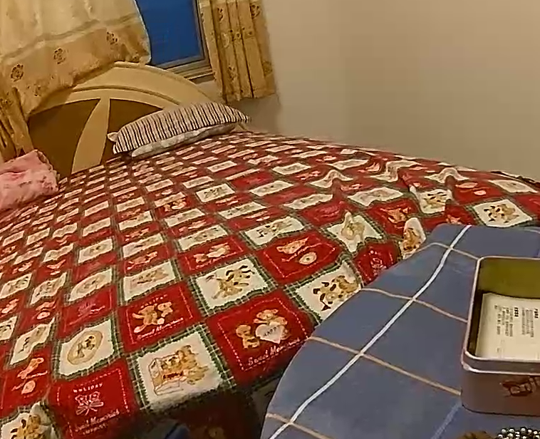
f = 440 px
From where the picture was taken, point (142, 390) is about 377 mm away.
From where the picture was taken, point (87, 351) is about 445 mm away.
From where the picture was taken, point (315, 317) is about 429 mm away.
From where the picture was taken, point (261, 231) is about 628 mm away.
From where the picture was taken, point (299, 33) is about 2401 mm away.
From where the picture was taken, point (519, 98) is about 1422 mm away.
